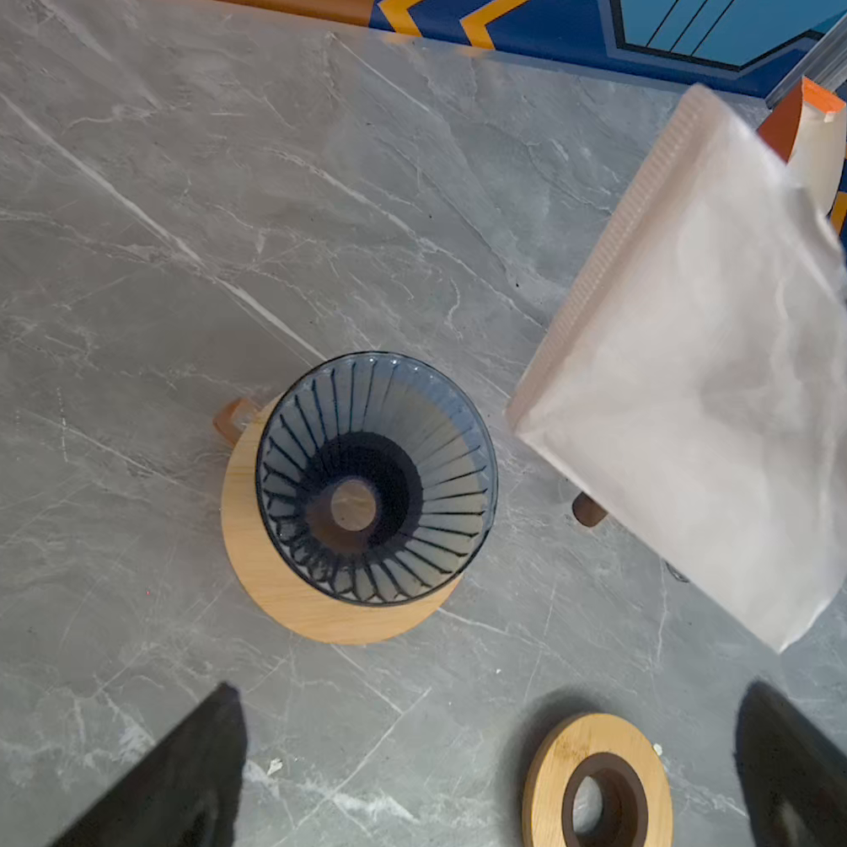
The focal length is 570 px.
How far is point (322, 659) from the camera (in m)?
0.328
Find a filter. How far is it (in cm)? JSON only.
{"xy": [377, 473], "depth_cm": 28.3}
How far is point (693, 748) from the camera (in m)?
0.402
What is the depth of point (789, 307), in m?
0.137
